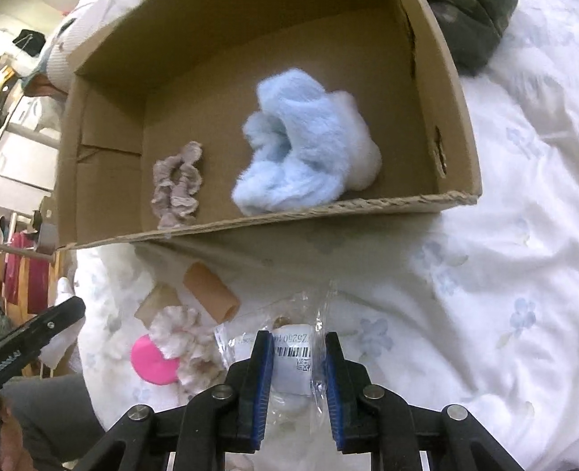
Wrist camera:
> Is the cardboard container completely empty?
No, there are items inside it.
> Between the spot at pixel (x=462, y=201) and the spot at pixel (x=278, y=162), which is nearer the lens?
spot at pixel (x=462, y=201)
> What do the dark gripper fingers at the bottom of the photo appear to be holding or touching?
A clear plastic packet with a printed label
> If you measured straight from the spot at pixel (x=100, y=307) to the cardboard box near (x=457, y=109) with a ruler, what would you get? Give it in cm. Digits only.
36.7
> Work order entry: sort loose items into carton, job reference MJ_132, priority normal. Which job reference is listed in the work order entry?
MJ_132
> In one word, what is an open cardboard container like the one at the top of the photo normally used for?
Storage
